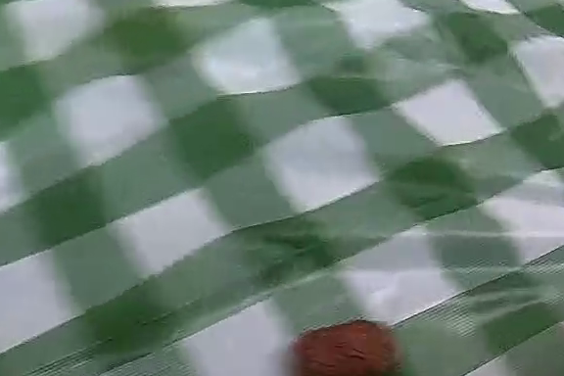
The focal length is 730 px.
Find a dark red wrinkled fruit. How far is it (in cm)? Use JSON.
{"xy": [345, 358], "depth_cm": 22.6}
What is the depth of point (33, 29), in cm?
30.0
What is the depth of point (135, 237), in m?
0.261
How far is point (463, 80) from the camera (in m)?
0.298
